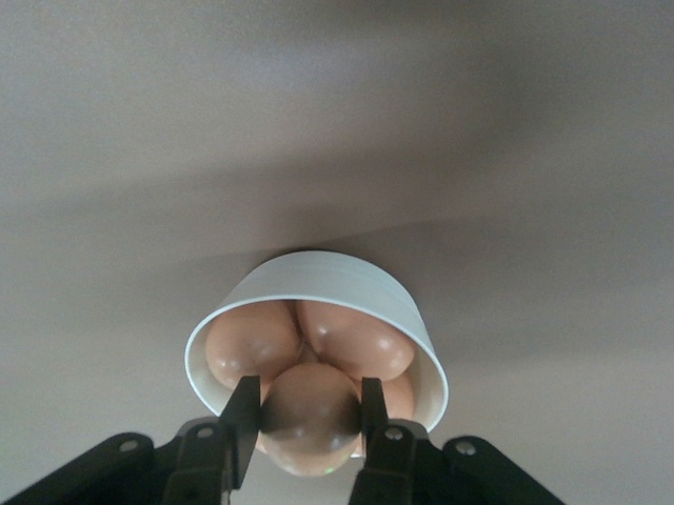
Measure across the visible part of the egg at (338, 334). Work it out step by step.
Physical size ≈ 5.2 cm
Opposite edges: (297, 314), (405, 368)
Apparent size = √((405 - 297)² + (368 - 314)²) = 121 px
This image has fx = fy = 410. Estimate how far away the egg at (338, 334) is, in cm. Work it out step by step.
Distance = focal length · physical size / apparent size = 410 · 5.2 / 121 = 17.6 cm
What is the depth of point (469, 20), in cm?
13.3
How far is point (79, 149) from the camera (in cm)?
17.7
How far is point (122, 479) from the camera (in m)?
0.10
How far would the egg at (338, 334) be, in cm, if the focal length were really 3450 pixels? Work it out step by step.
Distance = focal length · physical size / apparent size = 3450 · 5.2 / 121 = 148.3 cm
